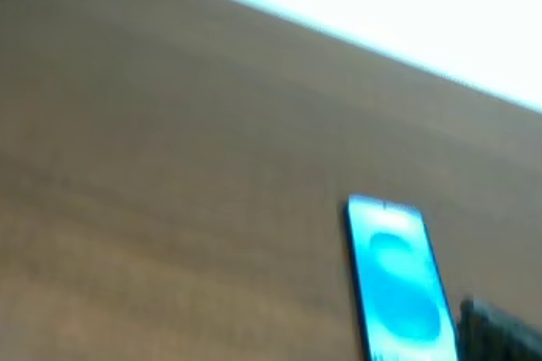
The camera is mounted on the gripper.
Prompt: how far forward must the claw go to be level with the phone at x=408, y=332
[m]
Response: 0.200 m

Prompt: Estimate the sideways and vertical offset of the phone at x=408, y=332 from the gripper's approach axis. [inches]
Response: right: 5.2 in and down: 7.9 in

